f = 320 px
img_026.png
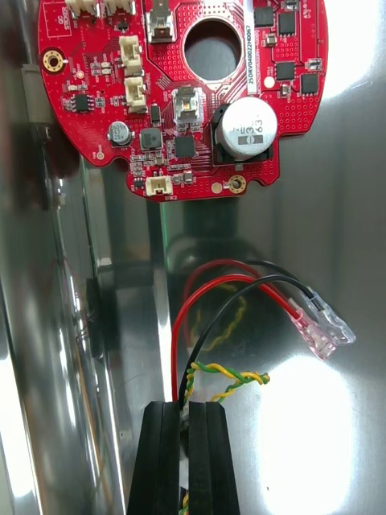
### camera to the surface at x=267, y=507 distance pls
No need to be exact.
14 centimetres

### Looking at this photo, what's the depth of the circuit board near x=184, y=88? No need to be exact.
10 centimetres

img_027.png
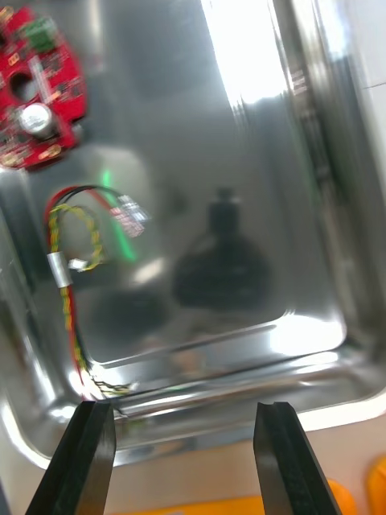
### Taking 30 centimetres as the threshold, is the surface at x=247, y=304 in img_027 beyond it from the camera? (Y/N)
N

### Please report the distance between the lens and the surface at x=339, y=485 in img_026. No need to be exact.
13 centimetres

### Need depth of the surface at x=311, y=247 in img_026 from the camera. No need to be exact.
12 centimetres

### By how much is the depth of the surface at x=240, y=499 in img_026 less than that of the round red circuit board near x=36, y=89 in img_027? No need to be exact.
6 centimetres

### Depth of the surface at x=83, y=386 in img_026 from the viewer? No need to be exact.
13 centimetres

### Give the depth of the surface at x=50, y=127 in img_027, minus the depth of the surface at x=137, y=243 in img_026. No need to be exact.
7 centimetres

